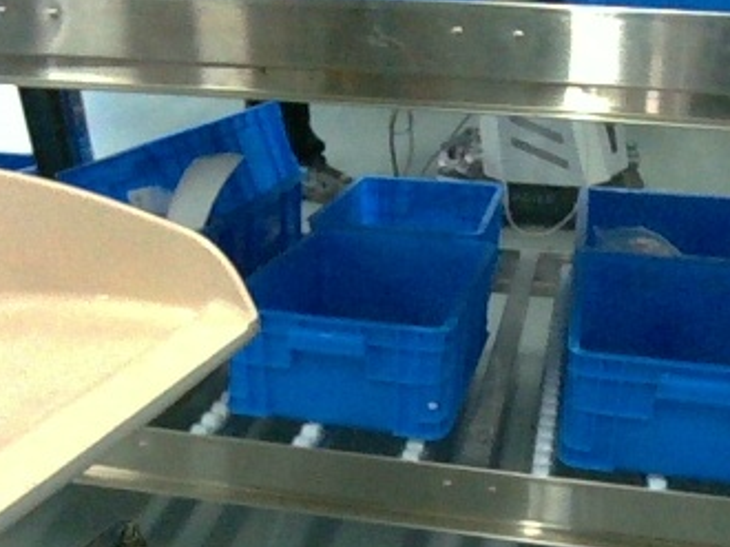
[request] Is the spot at pixel (21, 366) in excess of 0.8 metres from the lens? Answer yes or no.
[reply] No.
[request] How far off is the spot at pixel (560, 446) from whoever took this picture in meters?
[reply] 1.123 metres.
[request] What is the distance between the spot at pixel (224, 277) and the spot at pixel (560, 446), measured point to point in meters?
[reply] 0.880 metres.
[request] What's the distance to the spot at pixel (27, 204) from the camera position in meters?
[reply] 0.344 metres.
[request] What is the depth separation between the spot at pixel (554, 390) and the spot at pixel (423, 218), the farther of the two in meters?
[reply] 0.655 metres.
[request] distance camera the spot at pixel (124, 262)
Use meters.
[reply] 0.340 metres.
[request] How long would a straight line from the spot at pixel (124, 262) to the spot at pixel (423, 218) be in meters?
[reply] 1.647 metres.
[request] What's the distance to the spot at pixel (224, 277) from the camera position in meters?
[reply] 0.329 metres.
